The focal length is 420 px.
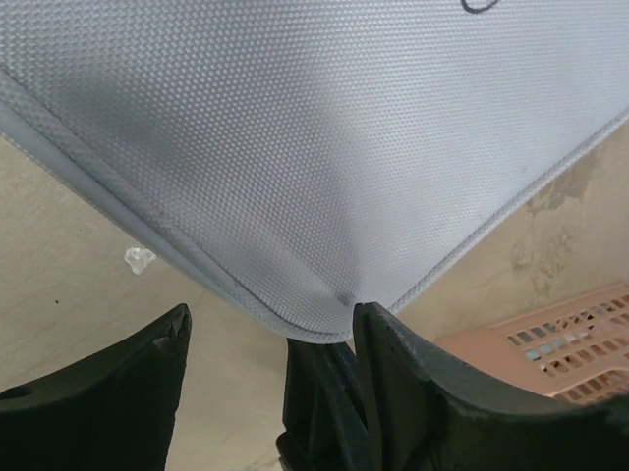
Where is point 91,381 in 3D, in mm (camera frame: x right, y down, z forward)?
(-42, 27, 77)

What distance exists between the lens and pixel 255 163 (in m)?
0.132

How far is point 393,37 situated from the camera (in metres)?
0.128

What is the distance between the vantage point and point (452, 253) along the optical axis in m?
0.180

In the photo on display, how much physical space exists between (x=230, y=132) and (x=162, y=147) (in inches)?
0.79

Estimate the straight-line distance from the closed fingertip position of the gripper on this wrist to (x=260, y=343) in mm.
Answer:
165

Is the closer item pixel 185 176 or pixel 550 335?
pixel 185 176

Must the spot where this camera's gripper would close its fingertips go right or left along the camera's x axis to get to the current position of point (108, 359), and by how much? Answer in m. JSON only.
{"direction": "left", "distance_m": 0.034}

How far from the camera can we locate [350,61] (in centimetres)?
12.7

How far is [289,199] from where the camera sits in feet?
0.463

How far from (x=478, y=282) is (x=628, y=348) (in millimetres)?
203

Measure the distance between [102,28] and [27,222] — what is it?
4.72 inches

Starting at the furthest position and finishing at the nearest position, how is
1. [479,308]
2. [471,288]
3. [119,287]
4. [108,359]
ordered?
[479,308] → [471,288] → [119,287] → [108,359]

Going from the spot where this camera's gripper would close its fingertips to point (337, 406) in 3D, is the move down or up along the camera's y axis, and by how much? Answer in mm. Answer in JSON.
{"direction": "down", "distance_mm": 46}

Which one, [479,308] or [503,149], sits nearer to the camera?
[503,149]

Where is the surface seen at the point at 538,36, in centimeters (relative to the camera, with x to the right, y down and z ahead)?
(7.9, -7.0, 15.0)

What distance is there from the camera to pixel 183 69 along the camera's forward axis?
0.114 meters

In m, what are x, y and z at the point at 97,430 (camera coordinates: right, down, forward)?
(-0.039, 0.035, 0.075)

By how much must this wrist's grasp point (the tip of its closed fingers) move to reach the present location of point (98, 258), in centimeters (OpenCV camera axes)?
(-9.8, -1.5, 6.3)

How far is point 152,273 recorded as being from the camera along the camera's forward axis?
9.06 inches

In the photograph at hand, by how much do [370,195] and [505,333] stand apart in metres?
0.357

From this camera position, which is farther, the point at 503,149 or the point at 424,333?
the point at 424,333

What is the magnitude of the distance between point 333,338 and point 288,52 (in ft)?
0.355

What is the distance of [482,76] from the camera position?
0.486 ft

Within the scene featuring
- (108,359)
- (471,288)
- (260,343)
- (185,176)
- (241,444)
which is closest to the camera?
(108,359)

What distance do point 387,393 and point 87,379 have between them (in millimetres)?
75

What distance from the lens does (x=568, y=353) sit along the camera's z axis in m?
0.426
